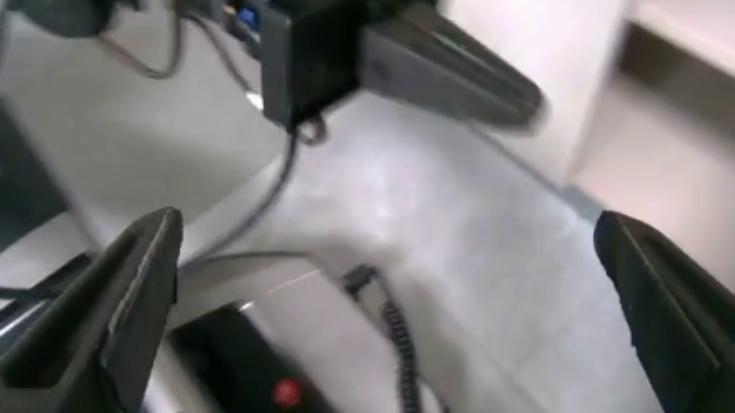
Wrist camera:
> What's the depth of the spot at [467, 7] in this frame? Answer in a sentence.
The range from the camera to the spot at [467, 7] is 67.0cm.
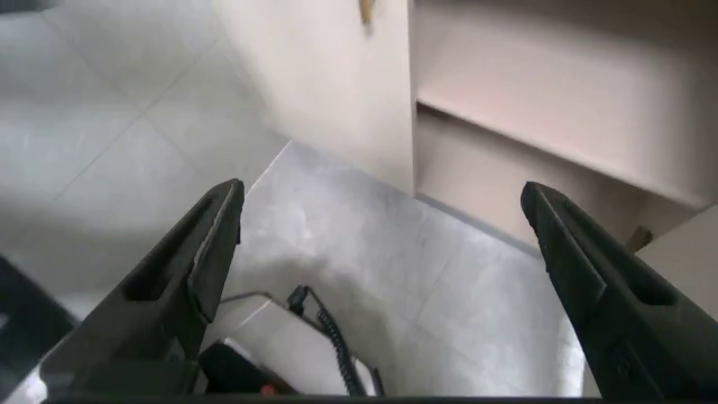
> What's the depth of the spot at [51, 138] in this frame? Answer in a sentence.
The range from the camera to the spot at [51, 138] is 55.9cm.
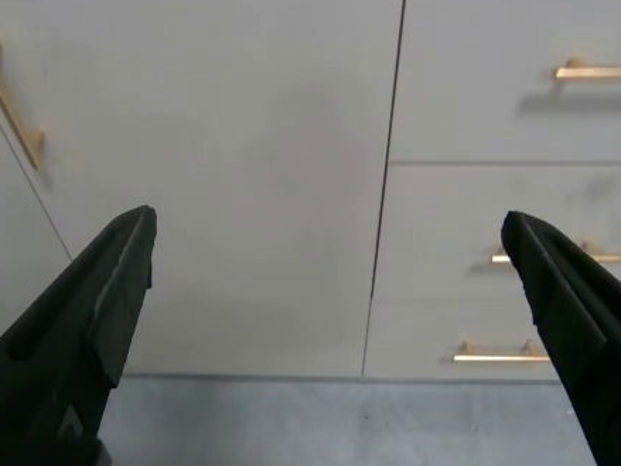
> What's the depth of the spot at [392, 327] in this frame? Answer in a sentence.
The range from the camera to the spot at [392, 327] is 61.4cm.
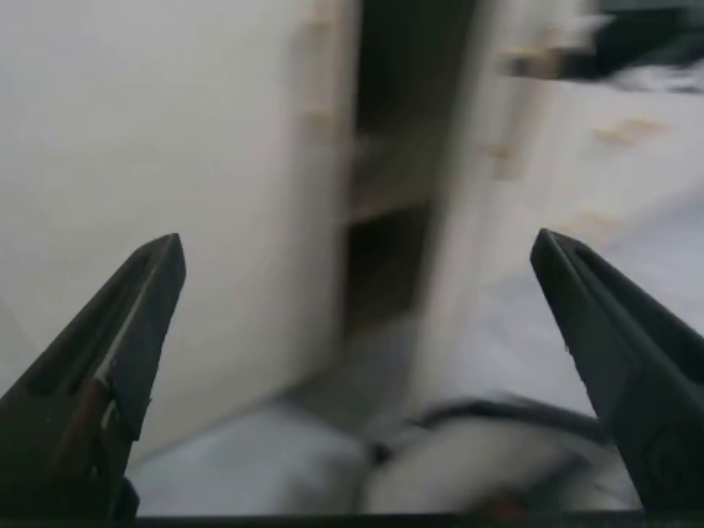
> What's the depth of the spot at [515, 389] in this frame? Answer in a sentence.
The range from the camera to the spot at [515, 389] is 96.1cm.
